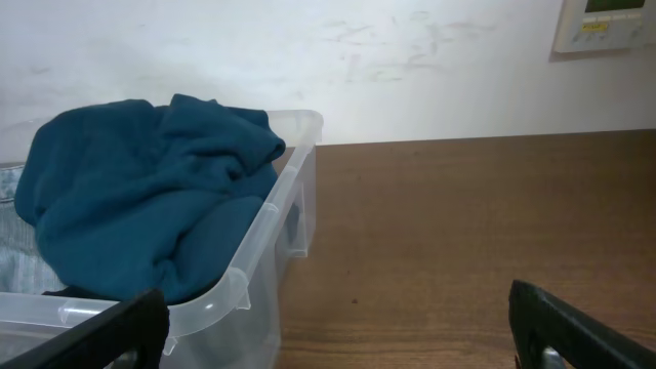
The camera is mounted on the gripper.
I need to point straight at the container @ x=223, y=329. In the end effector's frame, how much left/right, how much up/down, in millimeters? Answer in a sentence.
To line the gripper up with the container @ x=223, y=329 in its own frame, it should move 55 millimeters left and 76 millimeters down.
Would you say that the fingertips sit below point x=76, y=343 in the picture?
No.
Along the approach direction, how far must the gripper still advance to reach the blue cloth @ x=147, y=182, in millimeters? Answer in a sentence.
Along the tool axis, the blue cloth @ x=147, y=182 sits beyond the tool tip by 132 millimeters.
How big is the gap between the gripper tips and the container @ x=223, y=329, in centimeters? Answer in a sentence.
Distance from the claw tips to the container @ x=223, y=329 is estimated at 11.1 centimeters.
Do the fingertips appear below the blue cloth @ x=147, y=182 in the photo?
Yes.
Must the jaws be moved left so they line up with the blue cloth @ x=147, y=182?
yes
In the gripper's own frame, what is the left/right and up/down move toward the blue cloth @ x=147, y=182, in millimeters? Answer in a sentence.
In the gripper frame, pointing the fingers straight at the blue cloth @ x=147, y=182 calls for a shift of 121 millimeters left and 22 millimeters down.
